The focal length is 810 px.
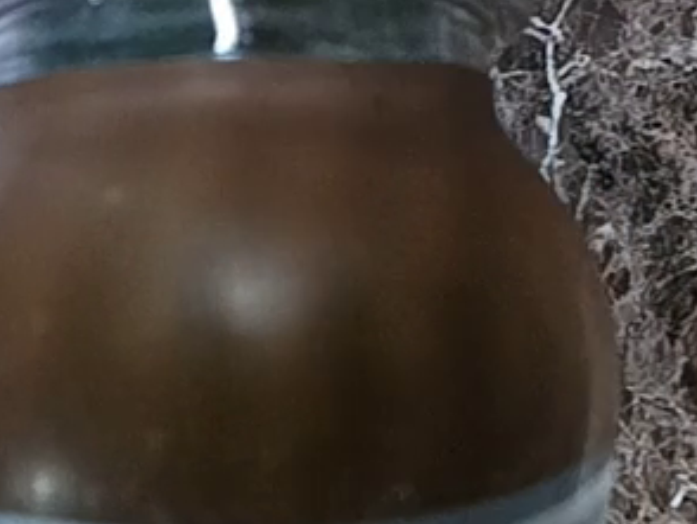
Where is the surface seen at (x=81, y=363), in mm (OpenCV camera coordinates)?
(-14, 5, 42)

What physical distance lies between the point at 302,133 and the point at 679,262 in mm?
366

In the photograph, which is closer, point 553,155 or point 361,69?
point 361,69

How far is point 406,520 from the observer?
44 millimetres

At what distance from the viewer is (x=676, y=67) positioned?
401 millimetres

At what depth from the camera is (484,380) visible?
0.05m

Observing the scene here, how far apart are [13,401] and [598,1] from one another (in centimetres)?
46.0

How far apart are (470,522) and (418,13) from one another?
0.110 feet

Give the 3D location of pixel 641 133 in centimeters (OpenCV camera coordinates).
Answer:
(15.3, -6.8, 40.5)

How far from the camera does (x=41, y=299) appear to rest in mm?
44

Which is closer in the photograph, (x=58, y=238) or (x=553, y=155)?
(x=58, y=238)

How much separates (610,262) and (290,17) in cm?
37.4

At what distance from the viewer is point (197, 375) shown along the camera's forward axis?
0.04 meters

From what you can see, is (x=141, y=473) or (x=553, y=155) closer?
(x=141, y=473)

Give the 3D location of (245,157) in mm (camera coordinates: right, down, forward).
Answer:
(-6, -6, 47)

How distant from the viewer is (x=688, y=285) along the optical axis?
369 millimetres

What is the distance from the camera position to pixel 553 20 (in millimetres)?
458

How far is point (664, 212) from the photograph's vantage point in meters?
0.39

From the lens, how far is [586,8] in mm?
445

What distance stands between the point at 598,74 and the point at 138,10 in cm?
41.8

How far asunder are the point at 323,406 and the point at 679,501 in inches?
13.80
